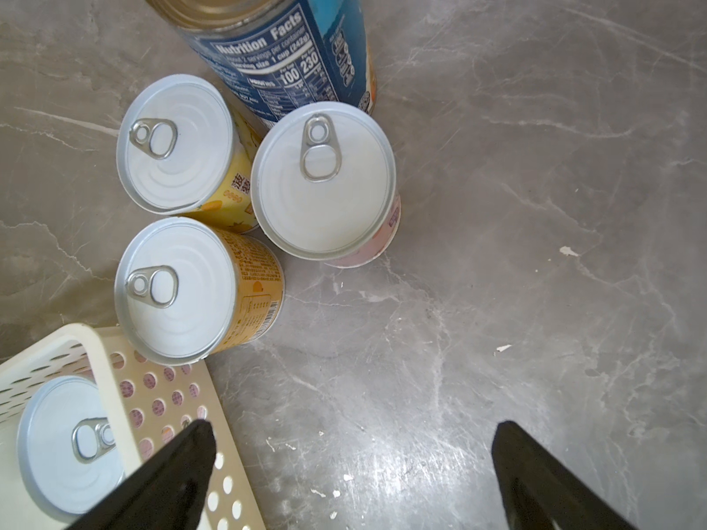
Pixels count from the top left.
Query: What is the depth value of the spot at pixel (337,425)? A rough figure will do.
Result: Approximately 8 inches.
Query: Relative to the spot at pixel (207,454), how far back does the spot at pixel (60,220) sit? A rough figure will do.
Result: Roughly 6 inches farther from the camera.
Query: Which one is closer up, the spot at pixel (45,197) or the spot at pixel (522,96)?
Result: That would be the spot at pixel (522,96).
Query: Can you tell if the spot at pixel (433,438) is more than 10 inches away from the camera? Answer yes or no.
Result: no
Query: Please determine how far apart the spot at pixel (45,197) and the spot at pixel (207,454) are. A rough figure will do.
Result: Roughly 12 inches in a straight line.
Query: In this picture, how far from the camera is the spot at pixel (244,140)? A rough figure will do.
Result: 7 inches or so.
